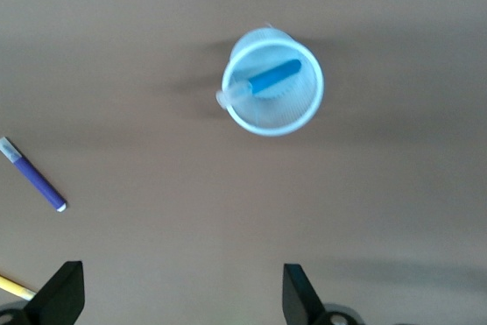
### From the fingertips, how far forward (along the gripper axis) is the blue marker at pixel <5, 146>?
308 millimetres.

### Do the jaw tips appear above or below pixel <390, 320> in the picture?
Above.

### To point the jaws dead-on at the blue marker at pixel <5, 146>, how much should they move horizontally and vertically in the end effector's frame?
267 millimetres to the left, 27 millimetres up.

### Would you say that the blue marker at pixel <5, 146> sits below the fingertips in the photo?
No.

